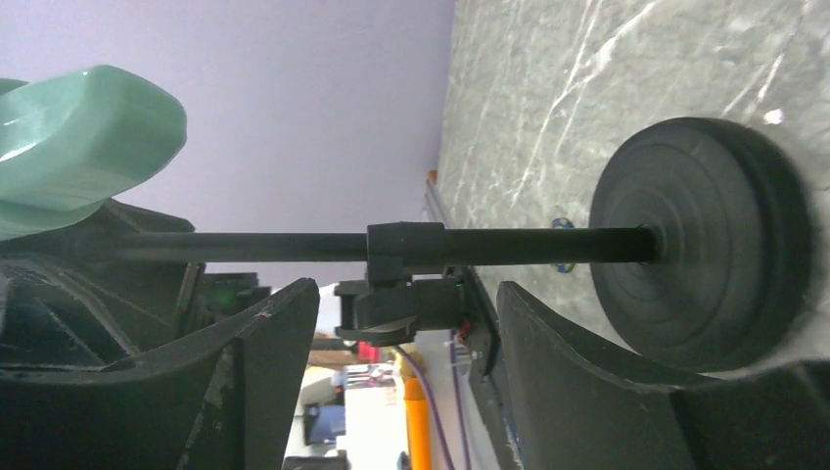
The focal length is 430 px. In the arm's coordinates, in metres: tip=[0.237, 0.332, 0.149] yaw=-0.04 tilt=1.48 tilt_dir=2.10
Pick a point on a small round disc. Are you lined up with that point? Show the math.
Small round disc: at (699, 180)
Where the gripper would land, going straight down: (717, 286)
Offset right in the picture ≈ -0.005 m
Offset up in the picture ≈ 0.045 m
Picture right, in the arm's axes = (cos(yaw), sin(yaw)) = (cos(-0.04), sin(-0.04)) = (0.999, -0.040)
Picture up, in the arm's axes = (-sin(yaw), cos(yaw)) = (0.040, 0.999)
Move = offset right × picture right + offset up × picture up = -0.005 × (0.999, -0.040) + 0.045 × (0.040, 0.999) = (-0.003, 0.045) m
Target = tip + move = (0.237, 0.332) + (-0.003, 0.045) = (0.234, 0.377) m
Length of the move = √((-0.003)² + 0.045²) = 0.045 m
Lined up (within 0.02 m)? 0.045 ≥ 0.02, so no
